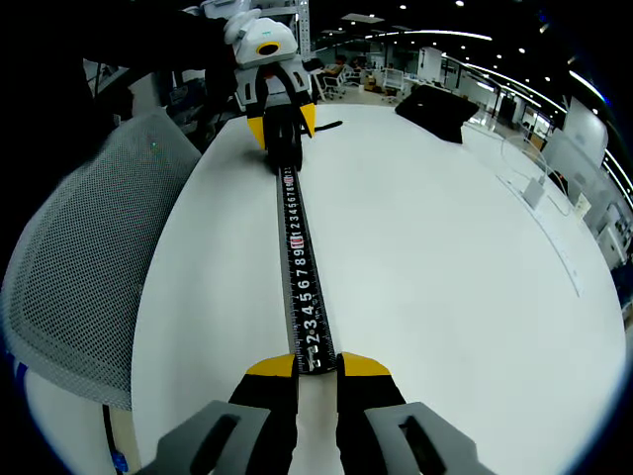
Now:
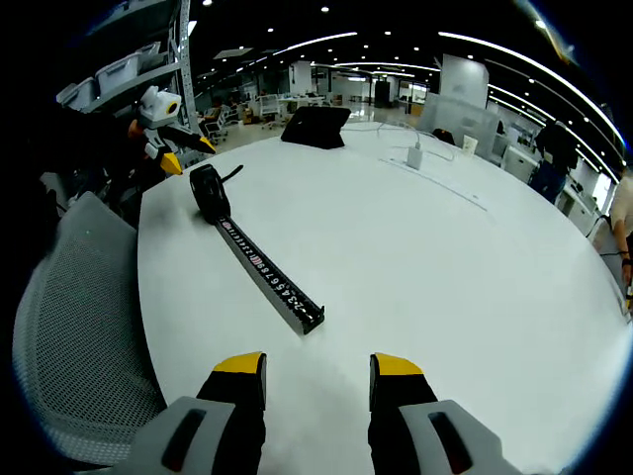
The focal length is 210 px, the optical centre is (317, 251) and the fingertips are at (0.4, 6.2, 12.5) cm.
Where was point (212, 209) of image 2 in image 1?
[279, 156]
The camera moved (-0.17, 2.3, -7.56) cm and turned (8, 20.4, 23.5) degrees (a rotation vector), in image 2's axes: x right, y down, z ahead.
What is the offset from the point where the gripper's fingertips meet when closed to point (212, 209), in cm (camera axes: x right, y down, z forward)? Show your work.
Same point in image 1: (279, 156)
Lens distortion: too large to triangulate
Estimated depth ≈ 29.3 cm
Right of the camera ≈ -16.4 cm
Down from the camera ≈ -6.5 cm
Offset = (right, down, depth) − fingertips = (-16.4, -6.5, 29.3) − (0.4, 6.2, 12.5) = (-16.8, -12.7, 16.8) cm
Would closing now pinch that exact spot? no
